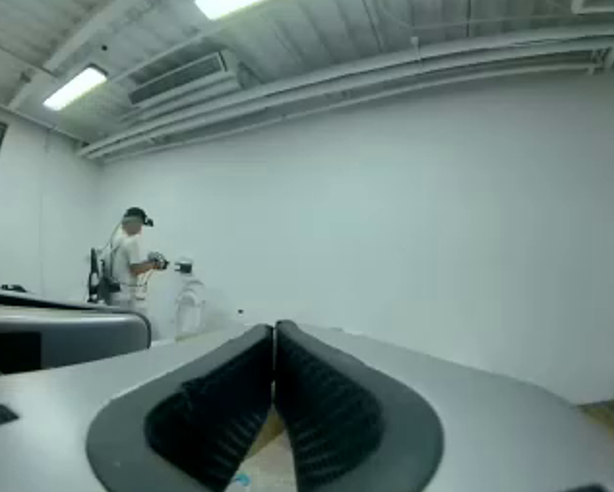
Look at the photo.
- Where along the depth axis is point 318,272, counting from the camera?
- approximately 252.9cm
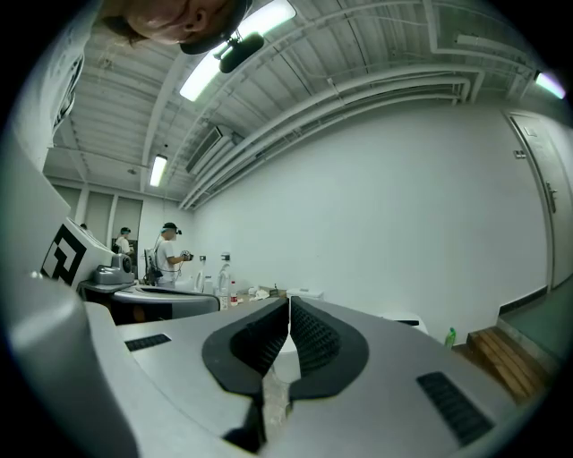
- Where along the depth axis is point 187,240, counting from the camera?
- approximately 376.1cm
